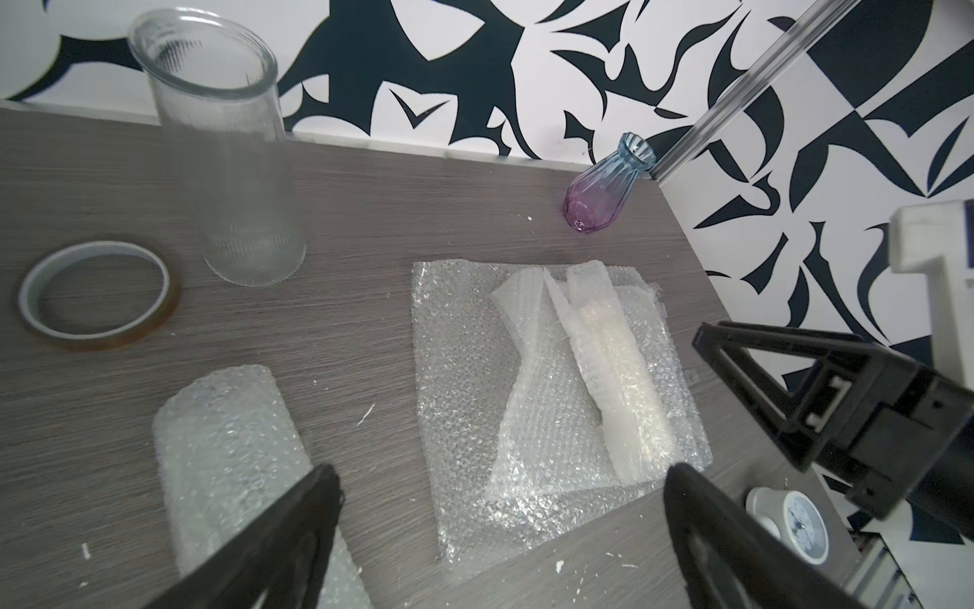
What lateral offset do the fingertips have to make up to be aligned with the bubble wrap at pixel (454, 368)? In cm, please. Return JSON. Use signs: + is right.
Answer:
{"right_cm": -4.7}
